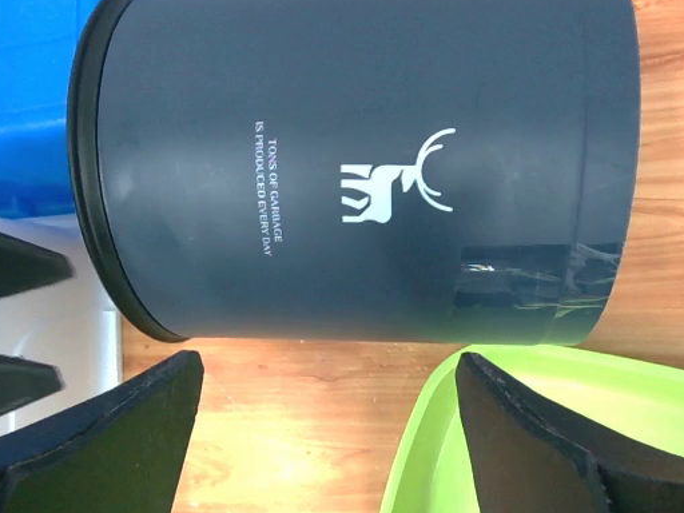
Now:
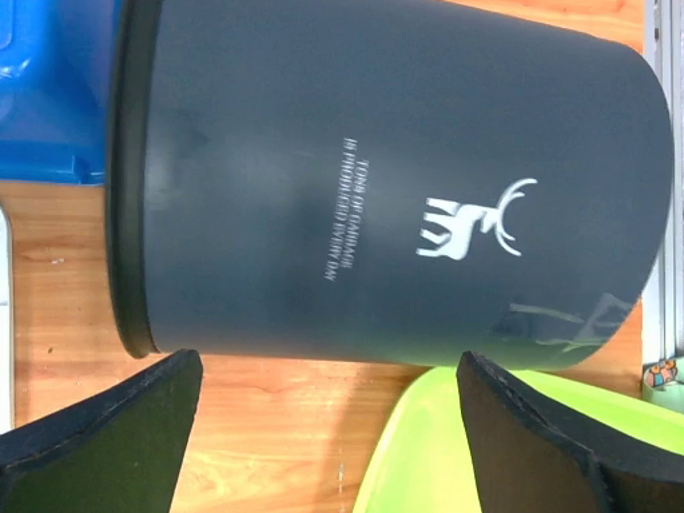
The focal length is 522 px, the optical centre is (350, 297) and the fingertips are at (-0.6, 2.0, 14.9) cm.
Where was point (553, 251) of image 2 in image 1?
[489, 202]
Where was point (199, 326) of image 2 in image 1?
[182, 312]
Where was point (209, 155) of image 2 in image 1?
[145, 156]
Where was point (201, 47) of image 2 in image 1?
[134, 67]
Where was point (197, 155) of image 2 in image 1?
[136, 158]
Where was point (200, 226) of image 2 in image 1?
[150, 218]
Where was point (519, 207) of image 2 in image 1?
[438, 160]
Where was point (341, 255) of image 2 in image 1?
[270, 231]
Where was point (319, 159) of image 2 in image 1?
[235, 144]
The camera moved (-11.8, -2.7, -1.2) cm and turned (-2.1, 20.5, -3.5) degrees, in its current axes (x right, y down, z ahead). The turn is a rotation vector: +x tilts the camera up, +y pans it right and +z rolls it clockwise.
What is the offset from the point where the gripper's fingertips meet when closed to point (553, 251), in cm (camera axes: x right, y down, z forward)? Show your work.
Match in image 1: (489, 202)
Lens distortion: small
Corrected for the turn = (489, 202) rotated by (2.1, -20.5, 3.5) degrees = (305, 188)
Disparity in x = 305 - 553 = -248 px
Pixels from centre = 305 - 350 = -45 px
Depth = (focal length · move right - pixels from centre · move ahead) / disparity = (522 · (-11.8) - (-45) · (-1.2)) / (-248) = (-6159.6 - 54) / (-248) = -6213.6 / (-248) = 25.1 cm
Right of the camera = (x - centre x) · depth / focal length = (553 - 350) · 25.1 / 522 = 9.8 cm
Down from the camera = (y - centre y) · depth / focal length = (251 - 297) · 25.1 / 522 = -2.2 cm
From the fingertips = (right, down, depth) - fingertips = (9.8, -2.2, 25.1) - (-0.6, 2.0, 14.9) = (10.4, -4.2, 10.2) cm
If I closed now, would that point be between the fingertips? no
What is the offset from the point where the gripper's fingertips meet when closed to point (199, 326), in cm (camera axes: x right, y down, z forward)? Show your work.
Match in image 1: (182, 312)
Lens distortion: small
Corrected for the turn = (182, 312) rotated by (2.1, -20.5, 3.5) degrees = (-63, 275)
Disparity in x = -63 - 199 = -262 px
Pixels from centre = -63 - 350 = -413 px
Depth = (focal length · move right - pixels from centre · move ahead) / disparity = (522 · (-11.8) - (-413) · (-1.2)) / (-262) = (-6159.6 - 495.6) / (-262) = -6655.2 / (-262) = 25.4 cm
Right of the camera = (x - centre x) · depth / focal length = (199 - 350) · 25.4 / 522 = -7.3 cm
Down from the camera = (y - centre y) · depth / focal length = (326 - 297) · 25.4 / 522 = 1.4 cm
From the fingertips = (right, down, depth) - fingertips = (-7.3, 1.4, 25.4) - (-0.6, 2.0, 14.9) = (-6.7, -0.6, 10.5) cm
If I closed now, would that point be between the fingertips? no
